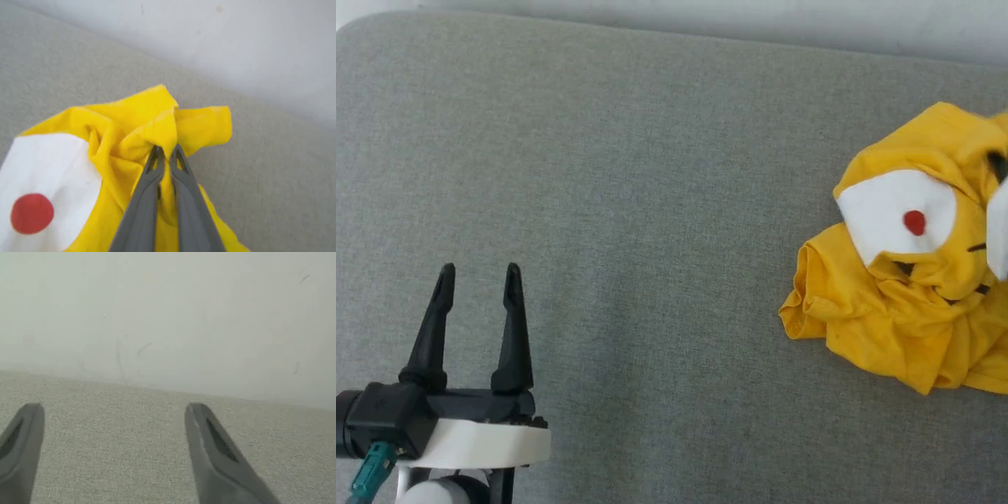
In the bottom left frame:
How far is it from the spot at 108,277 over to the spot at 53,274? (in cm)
Somewhere around 8 cm.

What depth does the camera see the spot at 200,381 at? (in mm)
The depth is 571 mm.

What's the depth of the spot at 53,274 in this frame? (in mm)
Maybe 490 mm.

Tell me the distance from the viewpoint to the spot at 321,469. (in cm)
It's about 32 cm away.

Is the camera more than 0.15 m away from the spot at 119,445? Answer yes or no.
yes

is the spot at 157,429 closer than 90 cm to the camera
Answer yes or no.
yes

